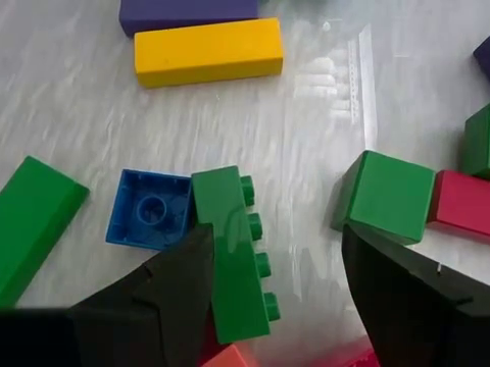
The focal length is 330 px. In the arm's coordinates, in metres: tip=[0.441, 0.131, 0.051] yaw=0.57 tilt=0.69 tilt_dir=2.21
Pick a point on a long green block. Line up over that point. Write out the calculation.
Long green block: at (234, 255)
Spot straight below the gripper: (274, 256)
Error right in the image ≈ -0.015 m
Error up in the image ≈ -0.003 m
Image right, in the arm's axes = (cos(yaw), sin(yaw)) = (cos(0.57), sin(0.57)) = (0.842, 0.540)
Image up, in the arm's axes = (-sin(yaw), cos(yaw)) = (-0.540, 0.842)
Move = error right × image right + error up × image up = -0.015 × (0.842, 0.540) + (-0.003) × (-0.540, 0.842) = (-0.011, -0.011) m
Target = tip + move = (0.441, 0.131) + (-0.011, -0.011) = (0.430, 0.120) m
Length of the move = √((-0.011)² + (-0.011)²) = 0.016 m
Lined up before the move (within 0.02 m)? 0.016 < 0.02, so yes
